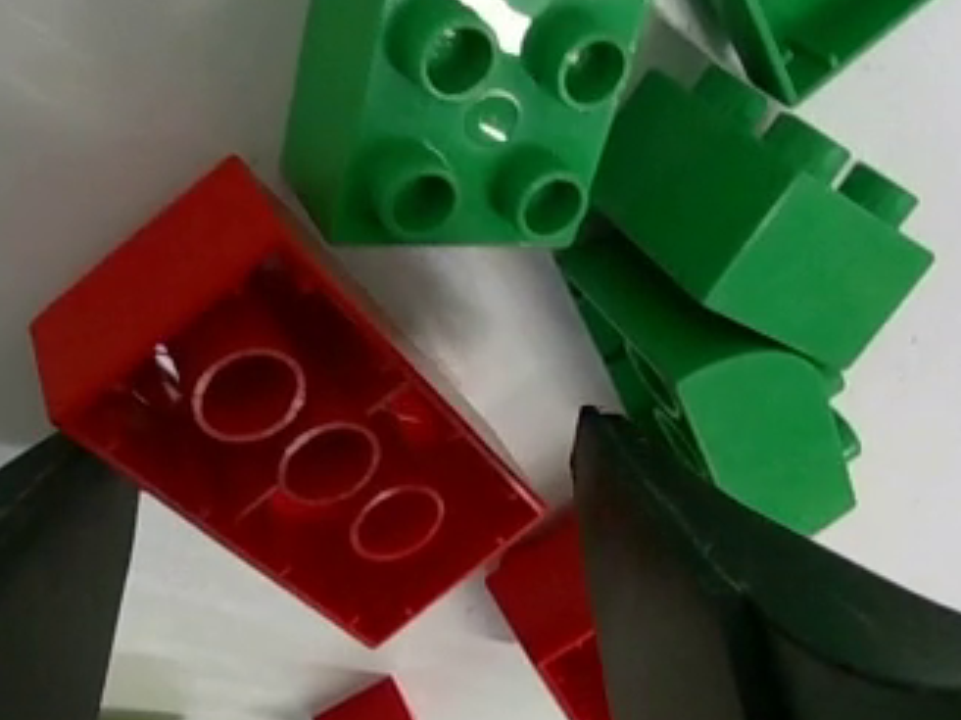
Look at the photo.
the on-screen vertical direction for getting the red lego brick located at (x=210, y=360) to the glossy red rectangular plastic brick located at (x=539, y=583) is down
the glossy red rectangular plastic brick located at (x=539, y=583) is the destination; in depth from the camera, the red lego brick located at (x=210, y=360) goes farther
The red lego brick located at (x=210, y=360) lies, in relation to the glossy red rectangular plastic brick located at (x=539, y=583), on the left side of it in the image.
